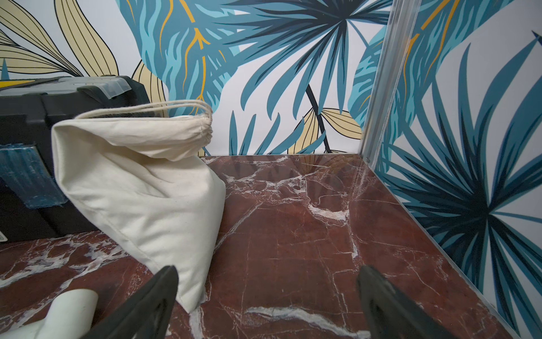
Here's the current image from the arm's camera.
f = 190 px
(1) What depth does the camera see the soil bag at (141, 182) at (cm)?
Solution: approximately 18.9 centimeters
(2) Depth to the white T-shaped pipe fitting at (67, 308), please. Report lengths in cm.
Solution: approximately 17.5 centimeters
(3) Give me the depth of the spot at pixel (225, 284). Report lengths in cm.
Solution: approximately 22.6 centimeters
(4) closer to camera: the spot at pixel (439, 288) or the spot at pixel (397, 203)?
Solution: the spot at pixel (439, 288)
